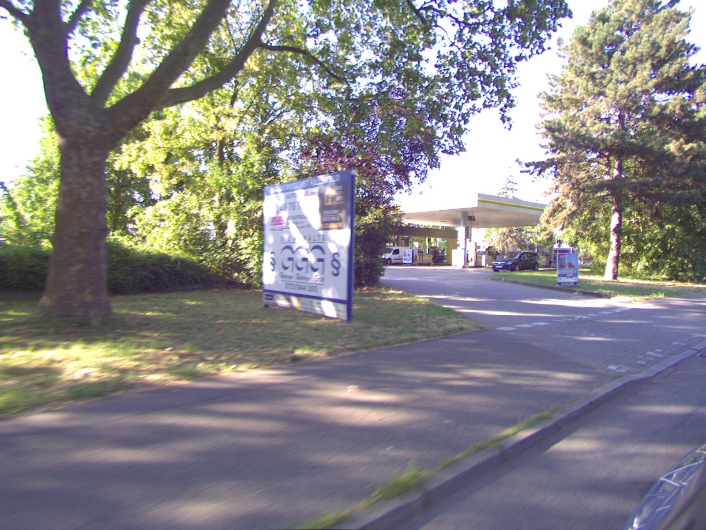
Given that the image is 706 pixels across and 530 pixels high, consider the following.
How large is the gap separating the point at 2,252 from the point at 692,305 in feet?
65.3

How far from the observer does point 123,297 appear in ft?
40.6

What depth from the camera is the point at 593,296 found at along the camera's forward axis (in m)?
16.2

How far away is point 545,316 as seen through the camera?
1090 cm

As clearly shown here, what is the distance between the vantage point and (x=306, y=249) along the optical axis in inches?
373

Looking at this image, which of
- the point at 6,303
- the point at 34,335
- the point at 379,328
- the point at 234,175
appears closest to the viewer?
the point at 34,335

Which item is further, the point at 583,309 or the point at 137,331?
the point at 583,309

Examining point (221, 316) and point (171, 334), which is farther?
point (221, 316)

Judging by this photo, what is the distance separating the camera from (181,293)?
534 inches

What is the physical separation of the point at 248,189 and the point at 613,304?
12588 millimetres

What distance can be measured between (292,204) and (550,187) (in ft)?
69.0

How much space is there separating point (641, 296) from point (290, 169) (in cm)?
1277

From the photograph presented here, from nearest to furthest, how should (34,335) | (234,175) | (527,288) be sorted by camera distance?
1. (34,335)
2. (234,175)
3. (527,288)

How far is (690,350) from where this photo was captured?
26.5 ft

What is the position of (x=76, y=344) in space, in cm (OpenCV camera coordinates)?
(-398, 110, 605)

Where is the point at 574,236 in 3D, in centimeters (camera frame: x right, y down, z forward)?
(1503, -189, 3105)

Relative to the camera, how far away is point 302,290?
9.61 metres

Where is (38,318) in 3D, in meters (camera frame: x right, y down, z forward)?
(-5.27, 0.86, 6.99)

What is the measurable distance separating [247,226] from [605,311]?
10.9 m

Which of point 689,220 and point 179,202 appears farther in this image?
point 689,220

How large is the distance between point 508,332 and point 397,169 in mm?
8868

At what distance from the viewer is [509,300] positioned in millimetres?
14081

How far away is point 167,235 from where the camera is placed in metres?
17.7
